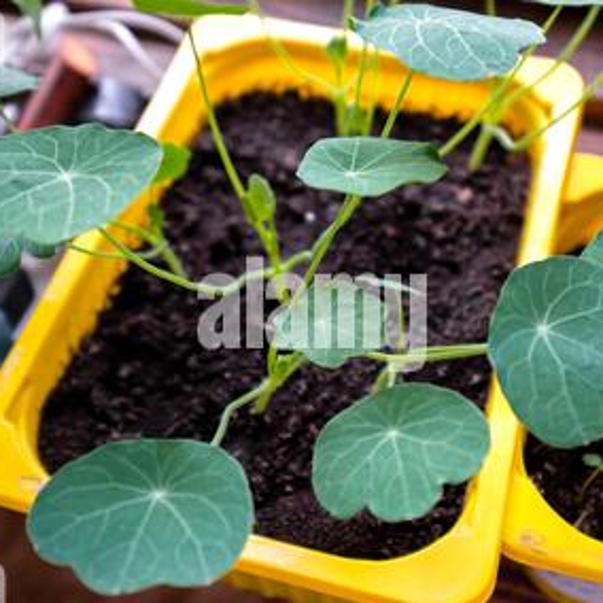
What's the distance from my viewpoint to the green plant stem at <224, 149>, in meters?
0.397 m

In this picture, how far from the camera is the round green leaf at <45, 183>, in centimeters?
34.7 cm

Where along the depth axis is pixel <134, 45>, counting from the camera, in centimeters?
52.1 cm

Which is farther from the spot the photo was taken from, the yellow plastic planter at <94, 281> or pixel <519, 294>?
the yellow plastic planter at <94, 281>

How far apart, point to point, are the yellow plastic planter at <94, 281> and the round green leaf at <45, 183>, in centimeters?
8.3 cm

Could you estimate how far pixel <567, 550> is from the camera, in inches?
14.8 in

